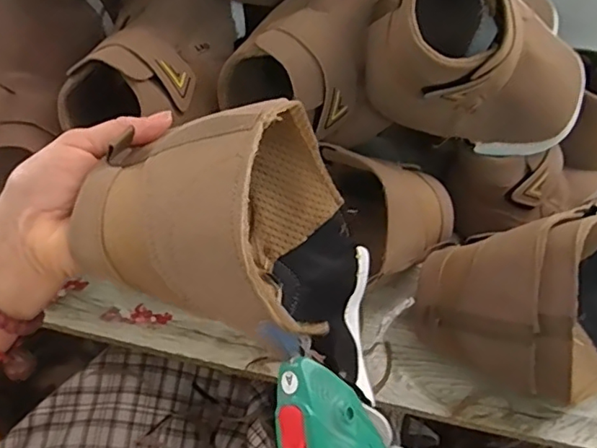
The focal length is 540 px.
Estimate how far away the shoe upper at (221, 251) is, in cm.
34.7
